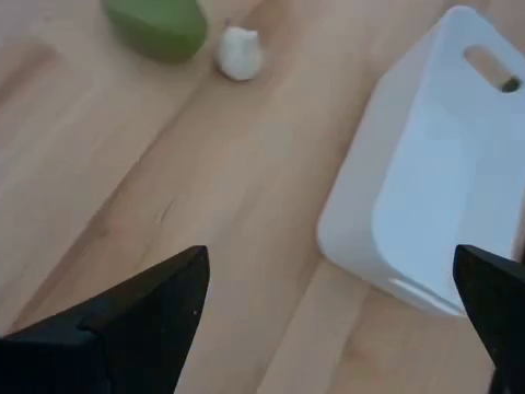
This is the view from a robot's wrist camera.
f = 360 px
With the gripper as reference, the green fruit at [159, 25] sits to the left.
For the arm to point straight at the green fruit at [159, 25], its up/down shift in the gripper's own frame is 8.0 cm up.
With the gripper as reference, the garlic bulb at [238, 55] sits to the left.
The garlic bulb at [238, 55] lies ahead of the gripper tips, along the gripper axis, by 15.9 cm.
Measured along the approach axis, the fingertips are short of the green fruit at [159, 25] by 12.4 cm.
